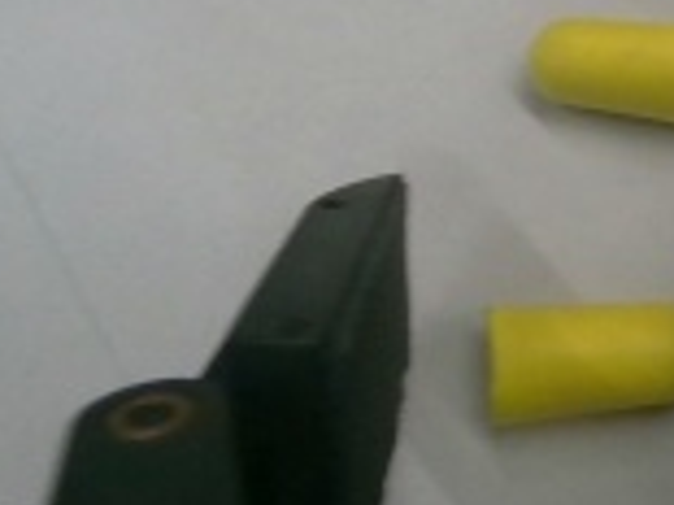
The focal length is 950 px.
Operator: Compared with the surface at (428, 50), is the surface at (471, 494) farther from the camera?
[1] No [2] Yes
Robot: 1
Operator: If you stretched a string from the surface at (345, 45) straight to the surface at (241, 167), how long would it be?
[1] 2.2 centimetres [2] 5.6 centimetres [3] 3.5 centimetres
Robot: 1
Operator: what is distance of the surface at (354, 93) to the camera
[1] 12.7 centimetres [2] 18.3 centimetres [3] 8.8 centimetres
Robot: 1
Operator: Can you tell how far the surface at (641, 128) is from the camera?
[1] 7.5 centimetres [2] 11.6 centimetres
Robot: 2
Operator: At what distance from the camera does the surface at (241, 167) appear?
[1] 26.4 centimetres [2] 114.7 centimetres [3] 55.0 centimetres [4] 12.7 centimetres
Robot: 4
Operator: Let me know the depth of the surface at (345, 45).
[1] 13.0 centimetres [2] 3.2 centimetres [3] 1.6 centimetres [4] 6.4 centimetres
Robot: 1
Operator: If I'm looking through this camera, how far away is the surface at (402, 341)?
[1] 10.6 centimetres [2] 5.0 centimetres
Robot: 1
